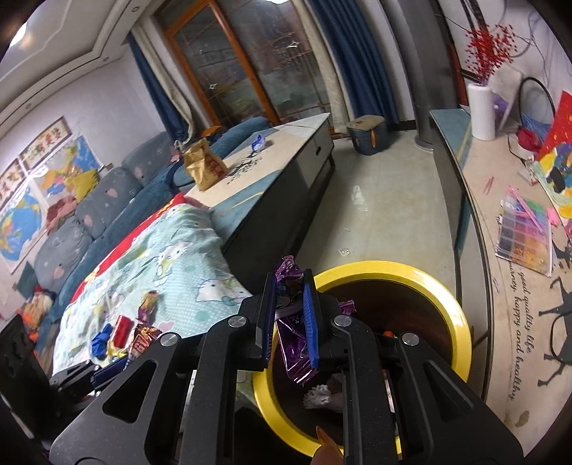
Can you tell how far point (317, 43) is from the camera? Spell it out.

one thousand two hundred ninety-nine millimetres

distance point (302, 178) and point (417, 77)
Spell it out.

one thousand ninety millimetres

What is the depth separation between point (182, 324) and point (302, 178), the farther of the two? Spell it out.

eight hundred forty-one millimetres

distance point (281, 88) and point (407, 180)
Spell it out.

one thousand seven hundred eighteen millimetres

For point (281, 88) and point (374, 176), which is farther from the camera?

point (281, 88)

